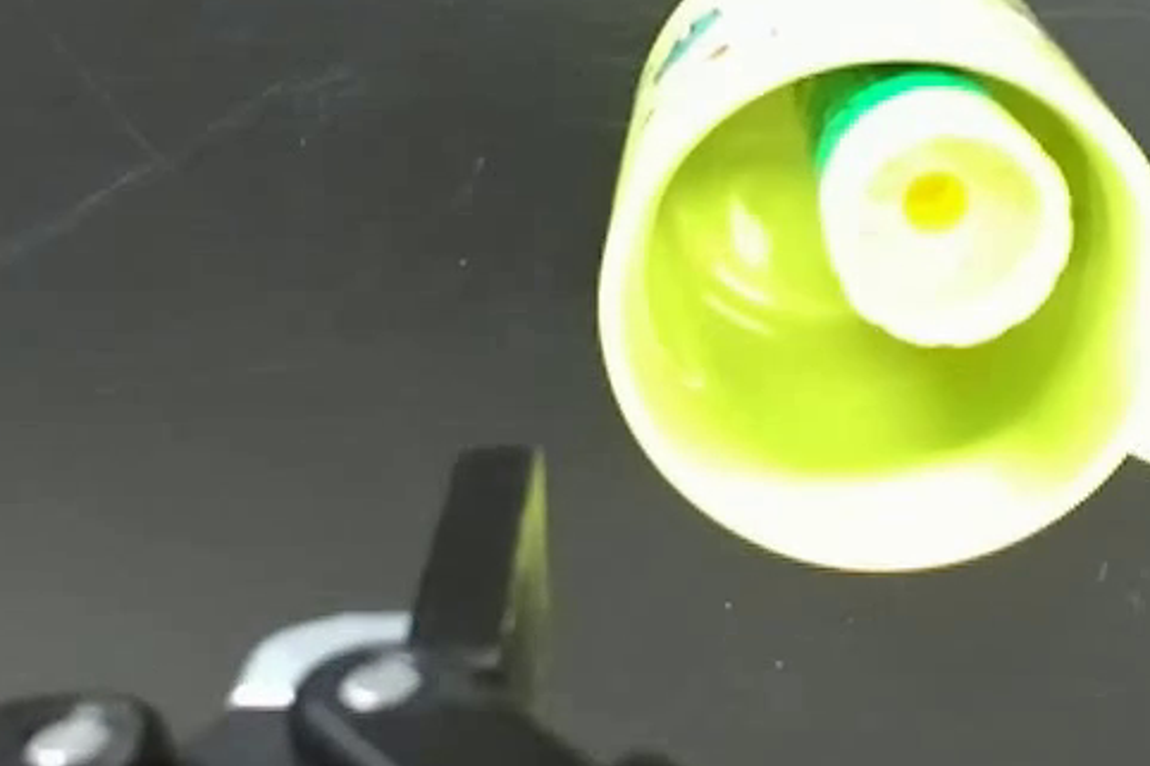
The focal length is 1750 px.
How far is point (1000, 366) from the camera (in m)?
0.289
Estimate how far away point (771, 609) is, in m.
0.392
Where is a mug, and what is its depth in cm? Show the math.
Pixel: (869, 519)
Opposite edges: (641, 443), (1123, 126)
Size in pixels = √((1123 − 641)² + (443 − 126)²) = 577 px
Physical size ≈ 8.4 cm
Distance = focal length × physical size / size in pixels = 1750 × 8.4 / 577 = 25.5 cm
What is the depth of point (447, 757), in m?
0.107
